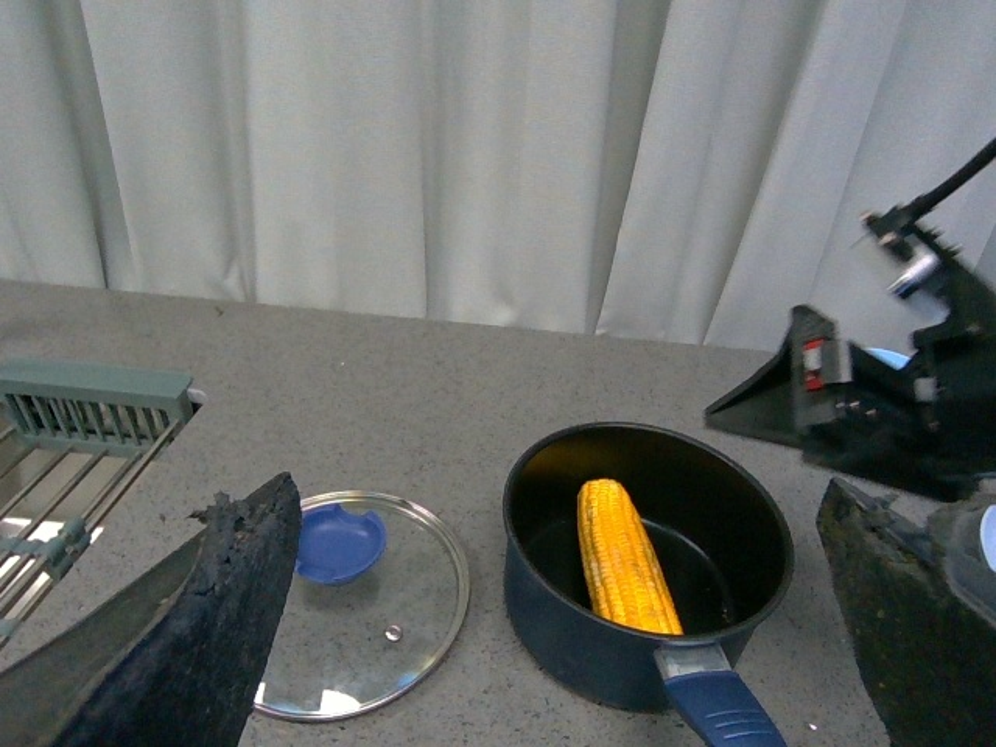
Left/right offset of the pot at (x=718, y=529) with respect to the end effector in cm?
=> The left-right offset of the pot at (x=718, y=529) with respect to the end effector is 14.1cm to the right.
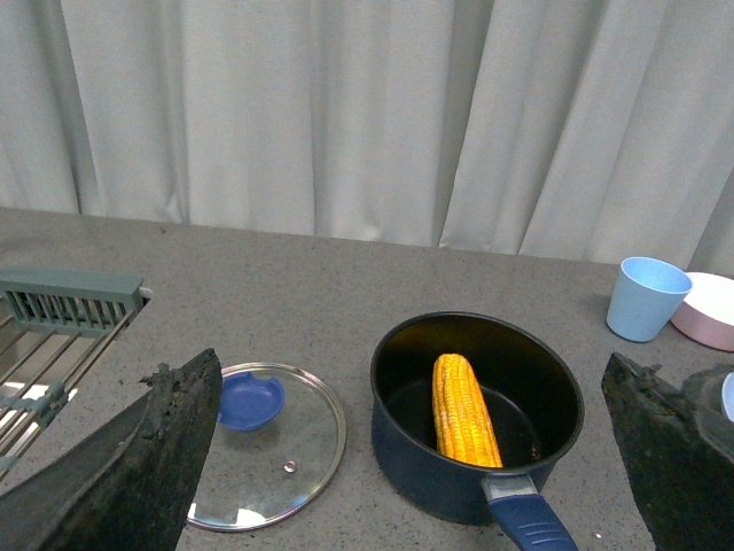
Left/right offset of the blue plate at (x=250, y=402) with respect to the end effector in cm?
=> The left-right offset of the blue plate at (x=250, y=402) with respect to the end effector is 10.7cm to the left.
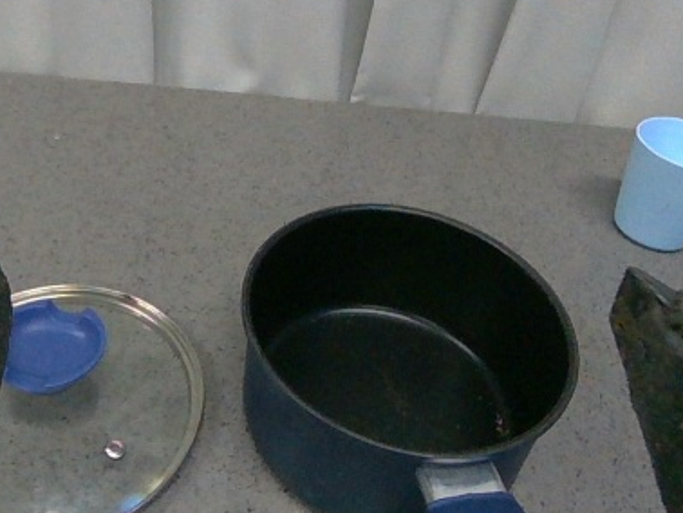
Left/right offset of the pot at (x=411, y=362) with respect to the end effector in cm?
=> The left-right offset of the pot at (x=411, y=362) with respect to the end effector is 9.3cm to the right.
